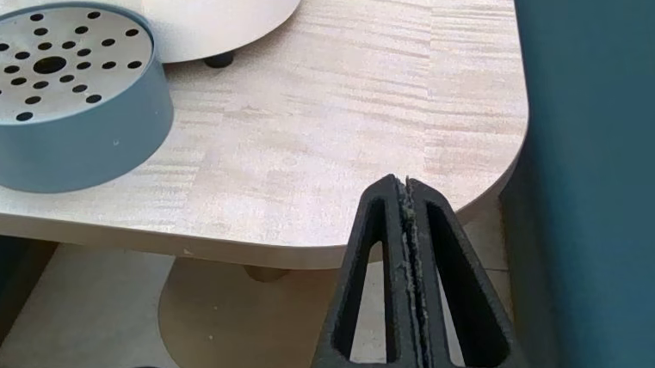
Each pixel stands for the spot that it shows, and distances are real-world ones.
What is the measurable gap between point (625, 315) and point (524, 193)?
28.2 cm

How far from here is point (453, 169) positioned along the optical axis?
332mm

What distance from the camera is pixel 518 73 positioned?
40.1 centimetres

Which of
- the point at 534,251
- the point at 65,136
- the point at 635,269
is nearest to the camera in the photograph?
the point at 65,136

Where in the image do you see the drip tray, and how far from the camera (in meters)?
[50, 94], 0.307 meters

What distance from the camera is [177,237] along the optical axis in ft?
0.984

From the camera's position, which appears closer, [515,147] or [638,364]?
[515,147]

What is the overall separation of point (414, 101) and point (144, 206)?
0.187m

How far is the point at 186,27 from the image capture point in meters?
0.368

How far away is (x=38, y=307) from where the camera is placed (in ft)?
3.666

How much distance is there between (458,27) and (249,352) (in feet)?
2.513

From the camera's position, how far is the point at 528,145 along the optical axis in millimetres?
851

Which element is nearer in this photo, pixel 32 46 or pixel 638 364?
pixel 32 46

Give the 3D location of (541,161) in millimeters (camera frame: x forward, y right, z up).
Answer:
(808, 314, 33)

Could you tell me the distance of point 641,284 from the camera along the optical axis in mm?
638

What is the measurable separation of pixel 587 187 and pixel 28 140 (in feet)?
2.241

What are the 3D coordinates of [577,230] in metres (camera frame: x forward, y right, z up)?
(0.702, 0.323, -0.061)

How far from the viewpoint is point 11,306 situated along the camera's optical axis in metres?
1.062
